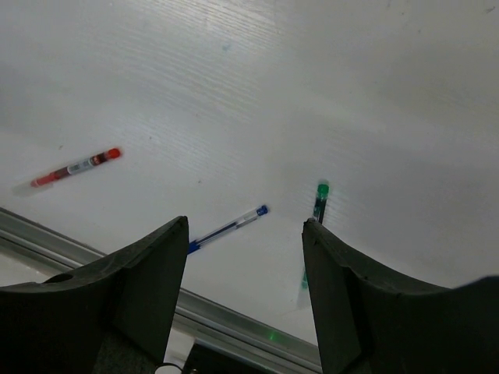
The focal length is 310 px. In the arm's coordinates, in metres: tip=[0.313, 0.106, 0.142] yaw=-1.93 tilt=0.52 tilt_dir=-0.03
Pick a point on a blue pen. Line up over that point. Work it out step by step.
Blue pen: pixel (245, 220)
Where the gripper would land: (277, 153)
Offset right in the picture ≈ -0.030 m
Offset up in the picture ≈ -0.069 m
Picture right, in the arm's axes = (cos(yaw), sin(yaw)) = (cos(-1.93), sin(-1.93)) = (-0.352, -0.936)
Picture up, in the arm's axes = (-sin(yaw), cos(yaw)) = (0.936, -0.352)
Move = offset right × picture right + offset up × picture up = -0.030 × (-0.352, -0.936) + (-0.069) × (0.936, -0.352) = (-0.054, 0.052) m
Target = tip + move = (0.313, 0.106) + (-0.054, 0.052) = (0.259, 0.158) m
Distance to move = √((-0.054)² + 0.052²) = 0.075 m
Already lined up (within 0.02 m)? 0.075 ≥ 0.02, so no
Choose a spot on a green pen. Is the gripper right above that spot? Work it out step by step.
Green pen: pixel (323, 188)
Where the gripper would land: (277, 153)
Offset right in the picture ≈ 0.041 m
Offset up in the picture ≈ -0.030 m
Picture right, in the arm's axes = (cos(yaw), sin(yaw)) = (cos(-1.93), sin(-1.93)) = (-0.352, -0.936)
Picture up, in the arm's axes = (-sin(yaw), cos(yaw)) = (0.936, -0.352)
Move = offset right × picture right + offset up × picture up = 0.041 × (-0.352, -0.936) + (-0.030) × (0.936, -0.352) = (-0.043, -0.028) m
Target = tip + move = (0.313, 0.106) + (-0.043, -0.028) = (0.270, 0.078) m
Distance to move = √((-0.043)² + (-0.028)²) = 0.051 m
Lined up (within 0.02 m)? 0.051 ≥ 0.02, so no
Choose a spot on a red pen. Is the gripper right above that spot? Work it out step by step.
Red pen: pixel (87, 164)
Where the gripper would land: (277, 153)
Offset right in the picture ≈ -0.184 m
Offset up in the picture ≈ -0.019 m
Picture right, in the arm's axes = (cos(yaw), sin(yaw)) = (cos(-1.93), sin(-1.93)) = (-0.352, -0.936)
Picture up, in the arm's axes = (-sin(yaw), cos(yaw)) = (0.936, -0.352)
Move = offset right × picture right + offset up × picture up = -0.184 × (-0.352, -0.936) + (-0.019) × (0.936, -0.352) = (0.047, 0.179) m
Target = tip + move = (0.313, 0.106) + (0.047, 0.179) = (0.360, 0.285) m
Distance to move = √(0.047² + 0.179²) = 0.185 m
Lined up (within 0.02 m)? 0.185 ≥ 0.02, so no
